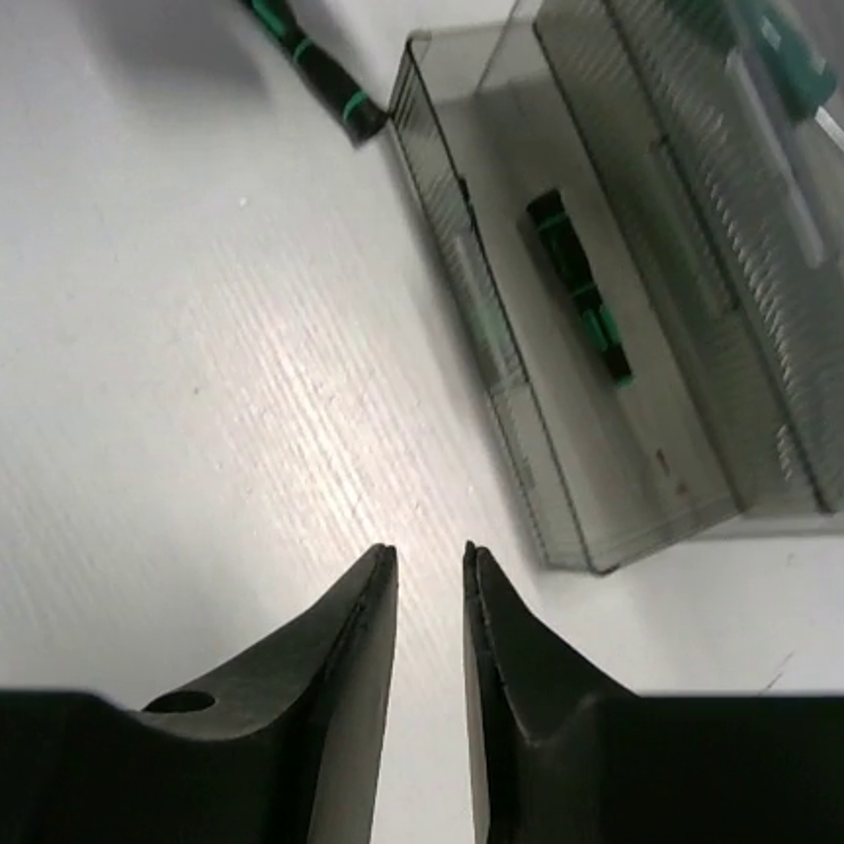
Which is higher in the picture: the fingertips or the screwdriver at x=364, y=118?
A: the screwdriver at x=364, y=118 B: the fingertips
A: the screwdriver at x=364, y=118
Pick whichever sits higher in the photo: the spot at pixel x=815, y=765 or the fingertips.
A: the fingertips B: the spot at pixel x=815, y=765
A: the fingertips
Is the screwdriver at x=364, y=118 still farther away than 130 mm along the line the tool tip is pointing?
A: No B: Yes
B: Yes
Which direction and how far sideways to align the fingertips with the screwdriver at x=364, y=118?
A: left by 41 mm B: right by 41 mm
A: left by 41 mm
